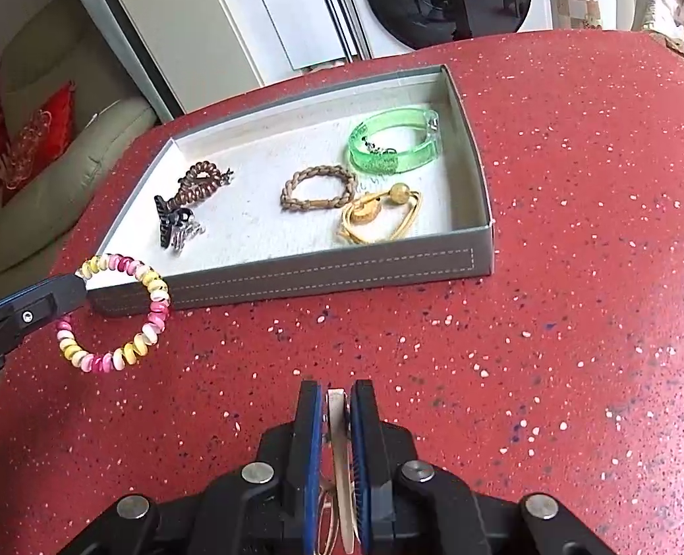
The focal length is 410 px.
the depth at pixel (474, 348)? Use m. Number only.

0.187

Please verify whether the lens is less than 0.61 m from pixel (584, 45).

Yes

